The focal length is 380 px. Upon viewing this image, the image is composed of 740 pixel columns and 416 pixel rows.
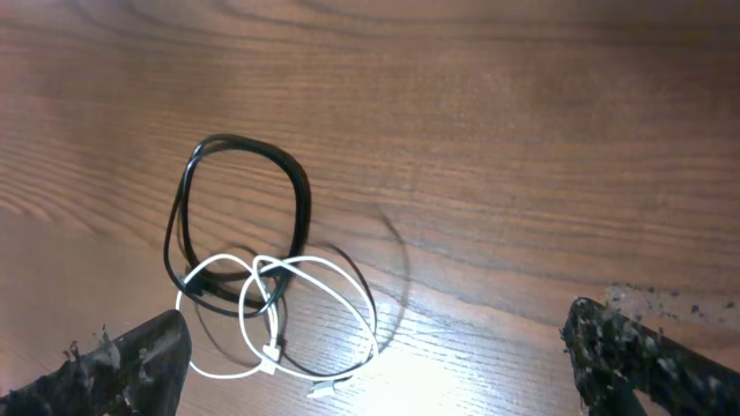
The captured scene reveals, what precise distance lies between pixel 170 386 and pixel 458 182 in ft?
0.688

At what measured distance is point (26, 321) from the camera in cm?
45.6

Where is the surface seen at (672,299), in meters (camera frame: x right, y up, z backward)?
(0.175, -0.054, -0.213)

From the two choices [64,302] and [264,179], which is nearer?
[264,179]

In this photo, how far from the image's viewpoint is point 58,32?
0.416 meters

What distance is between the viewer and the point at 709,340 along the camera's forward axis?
0.680 ft

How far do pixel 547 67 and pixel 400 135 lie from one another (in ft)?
0.338

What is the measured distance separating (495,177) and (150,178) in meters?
0.321

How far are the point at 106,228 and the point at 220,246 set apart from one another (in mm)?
155

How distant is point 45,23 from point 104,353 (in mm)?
527

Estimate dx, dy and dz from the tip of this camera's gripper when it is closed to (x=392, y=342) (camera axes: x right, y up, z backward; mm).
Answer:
(19, -66, -183)

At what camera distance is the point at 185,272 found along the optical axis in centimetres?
35.4

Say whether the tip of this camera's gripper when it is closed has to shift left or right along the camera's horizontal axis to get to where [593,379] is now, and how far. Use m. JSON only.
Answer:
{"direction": "right", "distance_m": 0.047}

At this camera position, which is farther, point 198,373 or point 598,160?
point 198,373

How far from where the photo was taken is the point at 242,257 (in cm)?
32.8

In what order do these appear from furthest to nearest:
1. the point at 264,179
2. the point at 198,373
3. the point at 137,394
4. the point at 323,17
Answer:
the point at 198,373, the point at 264,179, the point at 323,17, the point at 137,394

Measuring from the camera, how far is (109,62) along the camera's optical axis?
38.6 cm

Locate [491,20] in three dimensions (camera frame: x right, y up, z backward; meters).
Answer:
(0.083, 0.123, -0.246)

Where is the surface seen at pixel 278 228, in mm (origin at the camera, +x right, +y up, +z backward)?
(-74, -18, -313)

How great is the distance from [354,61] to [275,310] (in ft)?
0.680

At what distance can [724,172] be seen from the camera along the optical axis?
0.203m

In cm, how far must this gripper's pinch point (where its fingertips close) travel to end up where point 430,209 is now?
17.9

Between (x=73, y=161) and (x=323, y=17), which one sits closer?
(x=323, y=17)

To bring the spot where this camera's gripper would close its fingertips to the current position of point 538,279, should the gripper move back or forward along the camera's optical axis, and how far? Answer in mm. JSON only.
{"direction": "forward", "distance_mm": 145}

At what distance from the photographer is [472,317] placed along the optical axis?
0.839 ft

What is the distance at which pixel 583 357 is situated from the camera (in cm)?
8.0

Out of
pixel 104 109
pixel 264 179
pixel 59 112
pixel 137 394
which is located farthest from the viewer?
pixel 59 112
